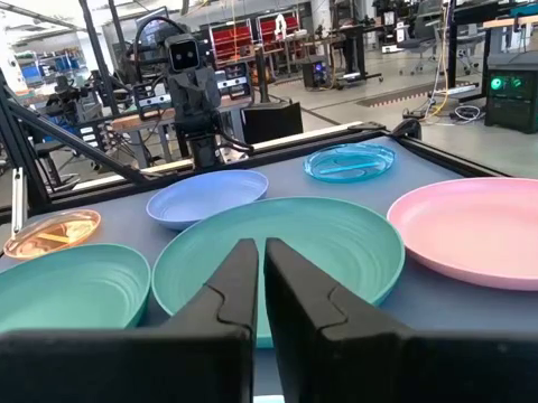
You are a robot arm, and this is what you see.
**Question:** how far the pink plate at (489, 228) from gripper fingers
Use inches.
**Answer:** ~15.0 inches

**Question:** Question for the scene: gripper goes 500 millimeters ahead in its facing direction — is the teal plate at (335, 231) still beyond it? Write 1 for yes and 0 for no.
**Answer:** 0

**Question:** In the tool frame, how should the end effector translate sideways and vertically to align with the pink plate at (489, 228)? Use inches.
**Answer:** right by 10.6 inches, down by 4.1 inches

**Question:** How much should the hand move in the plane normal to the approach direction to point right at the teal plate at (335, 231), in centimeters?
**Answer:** right by 12.2 centimeters, down by 12.6 centimeters

